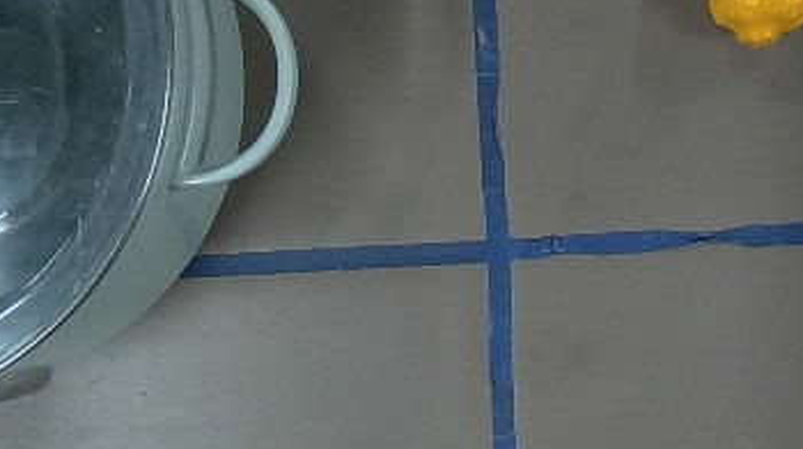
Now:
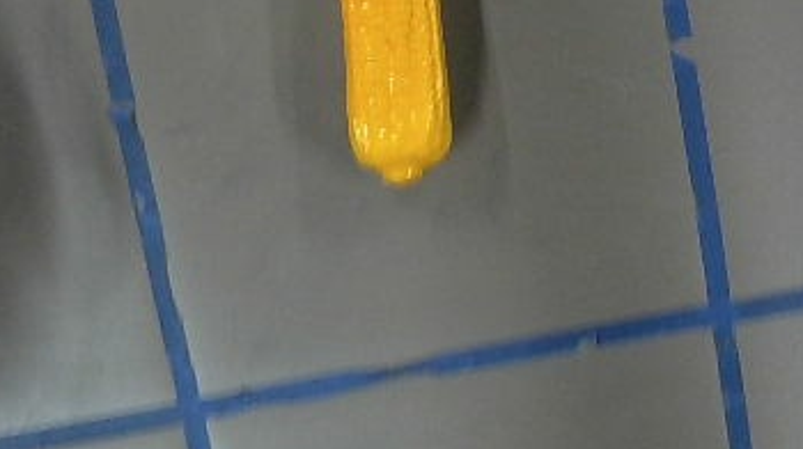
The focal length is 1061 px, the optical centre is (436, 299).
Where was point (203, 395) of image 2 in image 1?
[512, 236]
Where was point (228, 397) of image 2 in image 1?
[536, 241]
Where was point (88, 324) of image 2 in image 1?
[411, 150]
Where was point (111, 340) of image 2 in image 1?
[430, 169]
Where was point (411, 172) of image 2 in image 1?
[768, 35]
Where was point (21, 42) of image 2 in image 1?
out of view
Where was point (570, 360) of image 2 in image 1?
out of view
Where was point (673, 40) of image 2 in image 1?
out of view
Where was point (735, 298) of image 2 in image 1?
out of view
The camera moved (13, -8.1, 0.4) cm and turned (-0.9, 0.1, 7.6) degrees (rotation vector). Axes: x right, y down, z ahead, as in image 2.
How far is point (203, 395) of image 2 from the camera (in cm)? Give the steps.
Same point in image 1: (512, 236)
Lens distortion: small
With the camera's turn undone = (512, 236) rotated by (0.9, -0.1, -7.6) degrees = (500, 210)
Parallax in x = 500 - 203 = 297 px
Pixels from centre = 500 - 436 = 64 px
Depth = (focal length * move right - pixels from centre * move ahead) / parallax = (1061 * 13 - 64 * 0.4) / 297 = (13793 - 25.6) / 297 = 13767.4 / 297 = 46.4 cm
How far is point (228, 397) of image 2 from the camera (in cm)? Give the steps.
Same point in image 1: (536, 241)
Lens distortion: small
With the camera's turn undone = (536, 241) rotated by (0.9, -0.1, -7.6) degrees = (525, 212)
Parallax in x = 525 - 228 = 297 px
Pixels from centre = 525 - 436 = 89 px
Depth = (focal length * move right - pixels from centre * move ahead) / parallax = (1061 * 13 - 89 * 0.4) / 297 = (13793 - 35.6) / 297 = 13757.4 / 297 = 46.3 cm
